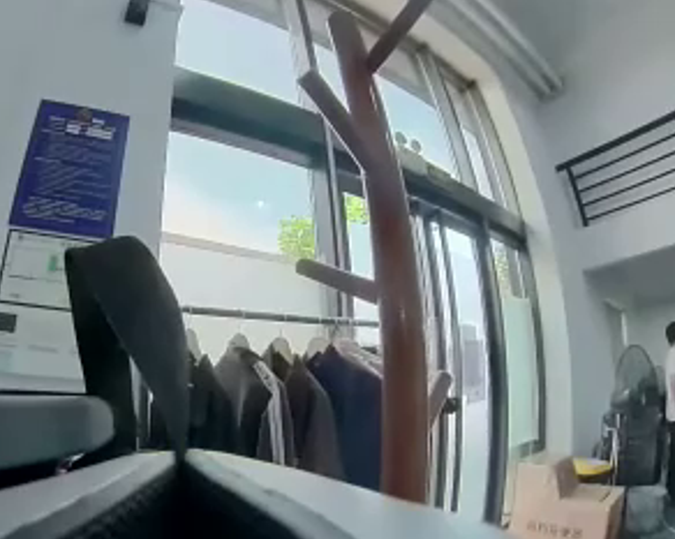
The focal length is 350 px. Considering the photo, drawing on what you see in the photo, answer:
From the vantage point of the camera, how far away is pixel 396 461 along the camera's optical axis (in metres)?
0.24

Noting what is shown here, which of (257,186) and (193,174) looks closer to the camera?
(193,174)

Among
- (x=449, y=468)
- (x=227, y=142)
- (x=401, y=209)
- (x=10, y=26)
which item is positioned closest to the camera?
(x=401, y=209)

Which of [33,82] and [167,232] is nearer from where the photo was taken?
[33,82]

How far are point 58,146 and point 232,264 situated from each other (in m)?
0.85

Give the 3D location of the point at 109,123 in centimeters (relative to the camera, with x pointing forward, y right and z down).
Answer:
(88.6, -66.9, -48.2)

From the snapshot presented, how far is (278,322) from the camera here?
1.10 m

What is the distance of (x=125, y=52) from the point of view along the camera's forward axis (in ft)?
3.25

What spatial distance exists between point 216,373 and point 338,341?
0.49 m

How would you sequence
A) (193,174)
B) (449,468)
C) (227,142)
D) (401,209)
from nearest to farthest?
(401,209) → (193,174) → (227,142) → (449,468)

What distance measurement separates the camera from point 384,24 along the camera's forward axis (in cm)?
330.4

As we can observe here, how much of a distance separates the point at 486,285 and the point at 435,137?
1.33 m

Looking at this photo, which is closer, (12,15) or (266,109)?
(12,15)

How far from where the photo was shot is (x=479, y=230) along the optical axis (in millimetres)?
3028

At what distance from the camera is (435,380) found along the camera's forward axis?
32.1cm

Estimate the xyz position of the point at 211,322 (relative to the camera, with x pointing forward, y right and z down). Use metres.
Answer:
(0.973, -0.359, 0.158)

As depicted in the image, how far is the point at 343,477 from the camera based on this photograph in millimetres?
858

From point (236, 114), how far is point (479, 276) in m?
2.19

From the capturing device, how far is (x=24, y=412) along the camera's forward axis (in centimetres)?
10.1

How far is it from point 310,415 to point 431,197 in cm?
201.6

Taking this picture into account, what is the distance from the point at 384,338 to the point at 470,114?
14.605 ft

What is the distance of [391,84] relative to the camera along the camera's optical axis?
3089mm

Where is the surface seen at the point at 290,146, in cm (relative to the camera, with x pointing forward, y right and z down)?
(180.3, -21.8, -63.9)
